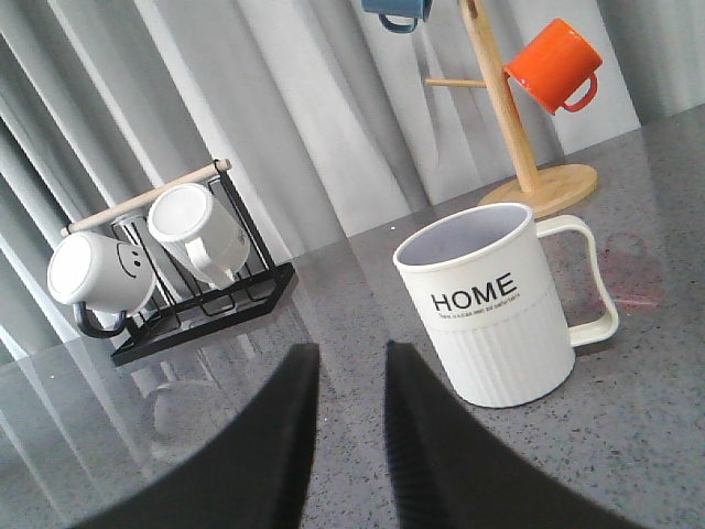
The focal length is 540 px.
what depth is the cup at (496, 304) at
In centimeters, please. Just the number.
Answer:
28.7
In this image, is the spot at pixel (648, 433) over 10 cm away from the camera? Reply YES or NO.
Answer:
YES.
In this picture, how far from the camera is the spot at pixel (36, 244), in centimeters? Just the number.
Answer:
92.5
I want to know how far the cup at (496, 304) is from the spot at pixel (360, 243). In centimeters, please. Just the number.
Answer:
45.1
